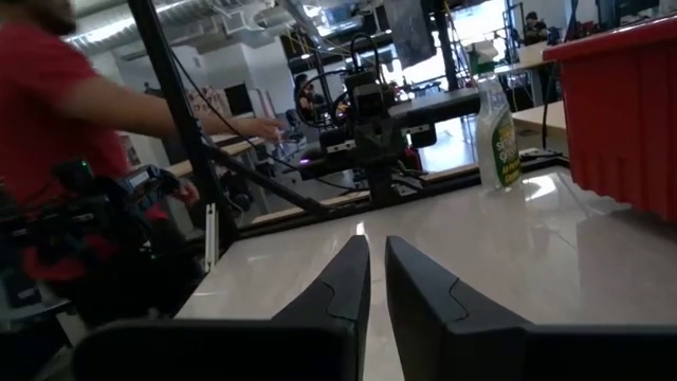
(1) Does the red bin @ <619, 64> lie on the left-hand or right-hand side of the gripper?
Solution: Right.
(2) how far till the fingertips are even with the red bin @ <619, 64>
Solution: 30.1 cm.
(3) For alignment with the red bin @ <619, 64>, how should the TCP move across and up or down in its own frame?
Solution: 29.3 cm to the right; 5.6 cm up.
